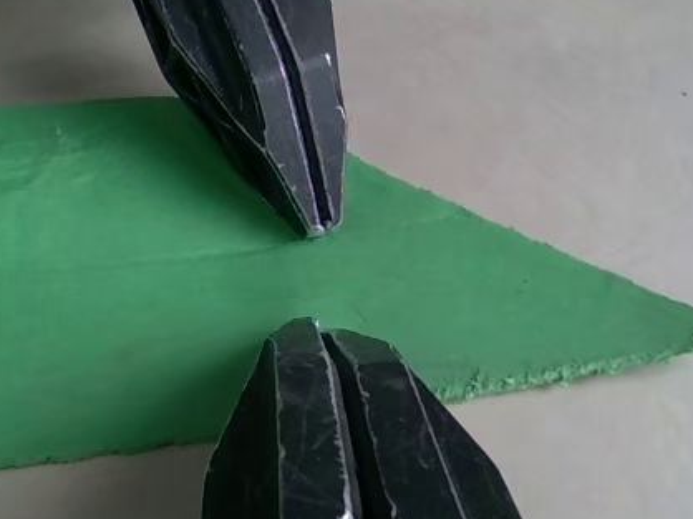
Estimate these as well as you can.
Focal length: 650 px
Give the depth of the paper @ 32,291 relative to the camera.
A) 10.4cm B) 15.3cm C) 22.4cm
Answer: A
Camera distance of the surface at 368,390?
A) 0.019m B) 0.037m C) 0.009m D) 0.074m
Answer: D
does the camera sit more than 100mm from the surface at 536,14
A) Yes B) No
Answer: A
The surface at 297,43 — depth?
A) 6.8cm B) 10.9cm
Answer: B
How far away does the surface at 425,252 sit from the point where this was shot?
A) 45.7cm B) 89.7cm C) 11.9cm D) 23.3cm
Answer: C
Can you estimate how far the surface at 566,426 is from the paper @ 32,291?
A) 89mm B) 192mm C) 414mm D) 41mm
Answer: A
